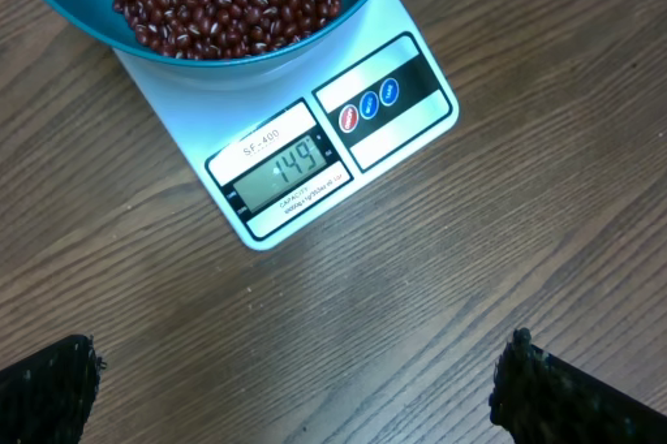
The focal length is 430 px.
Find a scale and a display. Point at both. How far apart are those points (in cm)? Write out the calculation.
Scale: pixel (292, 133), depth ≈ 24.3 cm
Display: pixel (297, 162), depth ≈ 24.7 cm
Gap across the image ≈ 1.6 cm
Depth gap = 24.7 - 24.3 = 0.4 cm
Distance = sqrt(gap across the image^2 + depth gap^2) = sqrt(1.6^2 + 0.4^2) = 1.6 cm
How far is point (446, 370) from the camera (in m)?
0.270
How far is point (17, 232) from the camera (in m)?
0.254
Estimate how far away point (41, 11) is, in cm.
25.5
